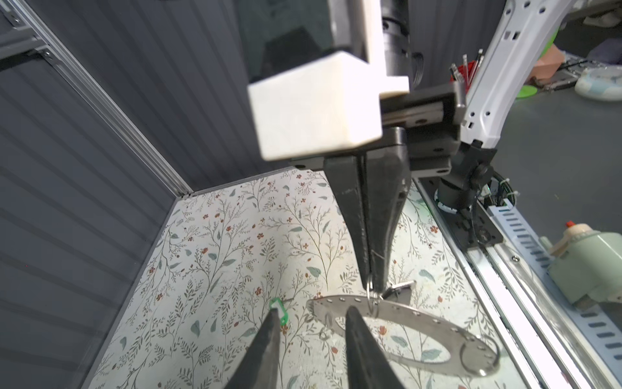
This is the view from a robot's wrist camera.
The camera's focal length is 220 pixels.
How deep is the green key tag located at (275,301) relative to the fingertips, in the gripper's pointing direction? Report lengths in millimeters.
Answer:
221 millimeters.
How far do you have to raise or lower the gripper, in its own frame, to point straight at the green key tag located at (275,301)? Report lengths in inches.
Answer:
Down by 10.4 inches.
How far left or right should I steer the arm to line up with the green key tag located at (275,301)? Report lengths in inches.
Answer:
Left by 2.5 inches.
